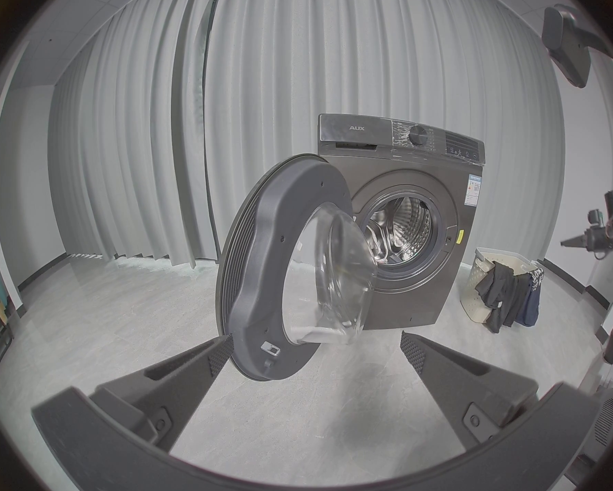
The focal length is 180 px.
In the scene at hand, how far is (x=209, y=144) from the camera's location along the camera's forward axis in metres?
0.942

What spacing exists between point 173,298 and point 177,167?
2.702ft

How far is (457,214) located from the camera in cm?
50.8

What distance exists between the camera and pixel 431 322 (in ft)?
2.329

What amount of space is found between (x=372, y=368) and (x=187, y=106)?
1.706m

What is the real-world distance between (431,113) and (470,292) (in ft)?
3.644

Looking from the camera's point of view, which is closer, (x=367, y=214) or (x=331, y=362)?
(x=367, y=214)

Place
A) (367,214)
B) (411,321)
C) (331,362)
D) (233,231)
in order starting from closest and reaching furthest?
1. (233,231)
2. (367,214)
3. (331,362)
4. (411,321)

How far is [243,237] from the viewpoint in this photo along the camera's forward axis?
0.199 m

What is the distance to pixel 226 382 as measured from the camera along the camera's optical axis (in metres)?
0.528

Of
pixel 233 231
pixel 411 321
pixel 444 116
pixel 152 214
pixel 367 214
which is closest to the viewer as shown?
pixel 233 231

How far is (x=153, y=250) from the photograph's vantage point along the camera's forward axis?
119.0 centimetres

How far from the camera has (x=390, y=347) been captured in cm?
65.4

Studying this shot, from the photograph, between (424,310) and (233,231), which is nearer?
(233,231)

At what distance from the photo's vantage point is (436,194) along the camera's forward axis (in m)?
0.497

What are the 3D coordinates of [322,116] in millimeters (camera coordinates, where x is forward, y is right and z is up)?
(444, 44, 372)

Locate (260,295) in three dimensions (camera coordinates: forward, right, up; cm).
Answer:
(19.8, -5.3, -5.7)

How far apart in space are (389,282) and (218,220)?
109.2 cm

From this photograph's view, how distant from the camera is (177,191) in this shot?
952 millimetres

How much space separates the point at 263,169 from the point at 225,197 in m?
0.315

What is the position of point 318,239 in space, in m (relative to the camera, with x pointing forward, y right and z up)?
(0.266, 0.018, 0.009)

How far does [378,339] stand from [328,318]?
0.618m
